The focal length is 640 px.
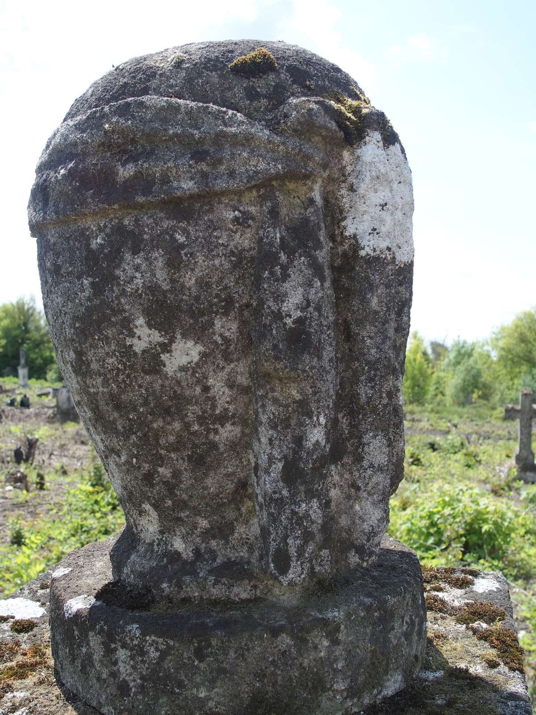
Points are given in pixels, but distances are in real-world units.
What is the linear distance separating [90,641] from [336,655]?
0.79 metres

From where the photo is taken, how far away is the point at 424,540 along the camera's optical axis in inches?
203

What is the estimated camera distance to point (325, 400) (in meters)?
2.06

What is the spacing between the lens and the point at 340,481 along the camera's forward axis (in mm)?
2283

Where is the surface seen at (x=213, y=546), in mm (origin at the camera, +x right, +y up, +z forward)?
(-192, -662, 2229)

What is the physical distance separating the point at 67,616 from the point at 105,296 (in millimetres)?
1091

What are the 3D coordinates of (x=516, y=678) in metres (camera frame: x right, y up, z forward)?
(0.87, -1.13, 2.23)

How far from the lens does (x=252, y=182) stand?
196 centimetres

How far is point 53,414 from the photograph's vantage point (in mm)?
14922

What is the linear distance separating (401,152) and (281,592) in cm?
161

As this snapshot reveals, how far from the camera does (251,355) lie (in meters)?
2.07

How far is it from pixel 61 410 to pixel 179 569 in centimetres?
1303

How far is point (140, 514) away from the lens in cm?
234

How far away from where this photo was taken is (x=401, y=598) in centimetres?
217

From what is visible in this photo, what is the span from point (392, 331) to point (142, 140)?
1048 millimetres

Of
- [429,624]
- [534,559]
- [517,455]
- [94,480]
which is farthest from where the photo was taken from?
[517,455]

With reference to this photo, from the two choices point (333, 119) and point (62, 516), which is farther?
point (62, 516)

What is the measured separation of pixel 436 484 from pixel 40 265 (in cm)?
598

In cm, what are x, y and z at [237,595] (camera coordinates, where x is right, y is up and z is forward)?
(-10, -80, 212)

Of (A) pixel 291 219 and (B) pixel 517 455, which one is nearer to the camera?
(A) pixel 291 219

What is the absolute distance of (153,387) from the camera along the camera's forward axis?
2080 millimetres

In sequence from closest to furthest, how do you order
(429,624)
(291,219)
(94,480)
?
1. (291,219)
2. (429,624)
3. (94,480)

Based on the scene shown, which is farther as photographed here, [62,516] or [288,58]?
[62,516]
